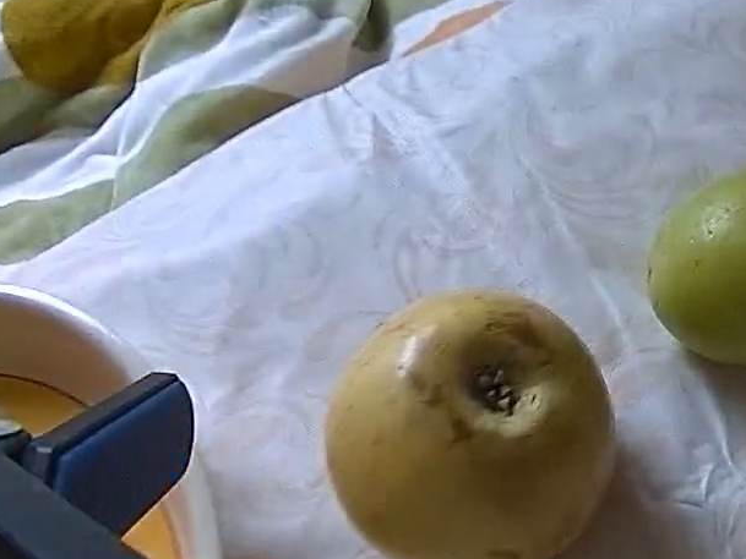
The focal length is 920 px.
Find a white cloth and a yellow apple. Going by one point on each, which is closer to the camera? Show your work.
White cloth: at (484, 151), depth ~ 30.5 cm
Yellow apple: at (468, 434), depth ~ 18.4 cm
Comparison: 18.4 < 30.5
Closer to the camera: yellow apple
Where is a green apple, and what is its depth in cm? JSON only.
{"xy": [745, 267], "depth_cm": 22.3}
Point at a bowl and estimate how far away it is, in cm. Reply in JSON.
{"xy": [43, 334], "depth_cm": 23.9}
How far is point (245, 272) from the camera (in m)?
0.281
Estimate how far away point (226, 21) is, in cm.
55.2
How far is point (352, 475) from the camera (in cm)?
19.3
